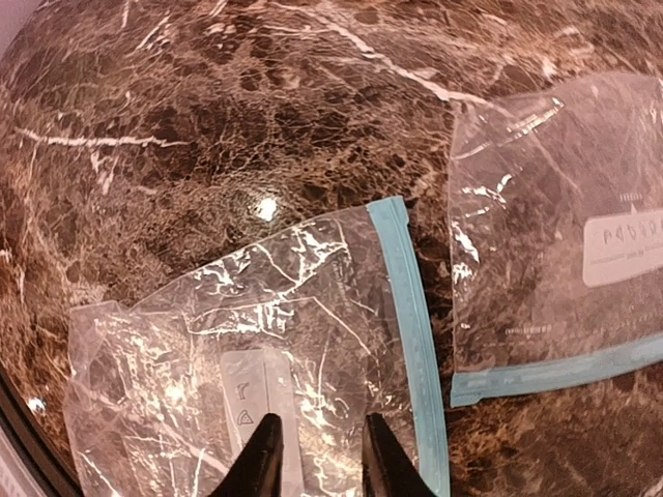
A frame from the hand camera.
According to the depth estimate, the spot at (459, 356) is 14.2 cm from the camera.
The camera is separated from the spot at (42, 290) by 21.0 cm.
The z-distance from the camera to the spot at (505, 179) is 15.2 cm.
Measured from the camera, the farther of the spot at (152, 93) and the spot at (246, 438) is the spot at (152, 93).
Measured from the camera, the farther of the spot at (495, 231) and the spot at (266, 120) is the spot at (266, 120).
